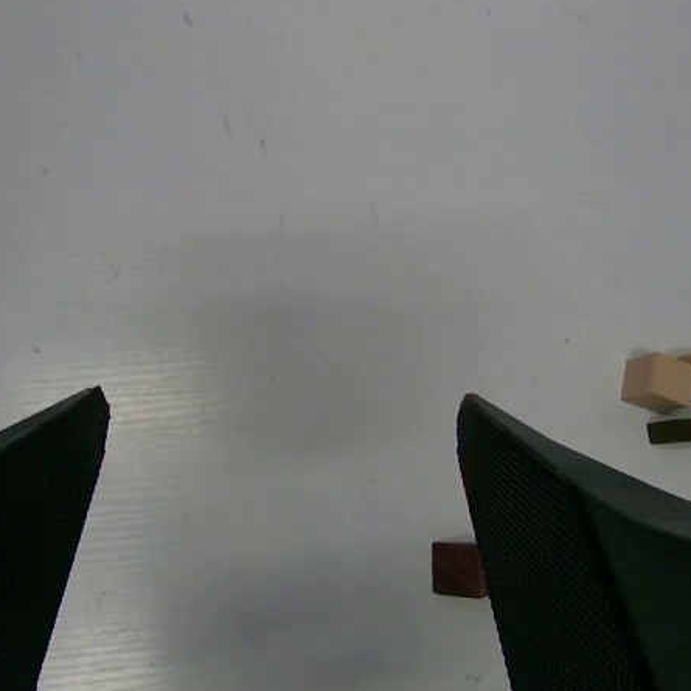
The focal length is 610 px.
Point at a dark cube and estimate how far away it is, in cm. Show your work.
Position in the image: (458, 570)
Opposite edges: (459, 542), (459, 597)
Span in the image = 597 − 542 = 55 px
Actual span ≈ 3.1 cm
Depth = focal length × actual span / span in the image = 610 × 3.1 / 55 = 34.4 cm
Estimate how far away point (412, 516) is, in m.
0.371
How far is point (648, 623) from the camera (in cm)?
6.5
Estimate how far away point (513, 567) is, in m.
0.107
